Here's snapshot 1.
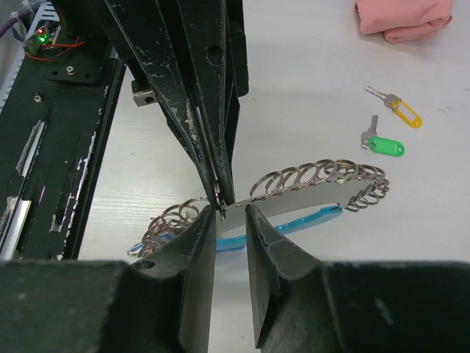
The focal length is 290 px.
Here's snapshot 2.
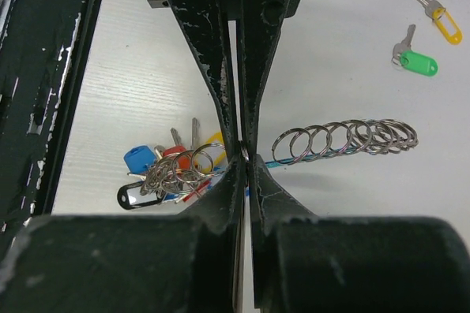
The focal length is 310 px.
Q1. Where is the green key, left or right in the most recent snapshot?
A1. Right.

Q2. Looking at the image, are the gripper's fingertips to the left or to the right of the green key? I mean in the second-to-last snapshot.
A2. Left.

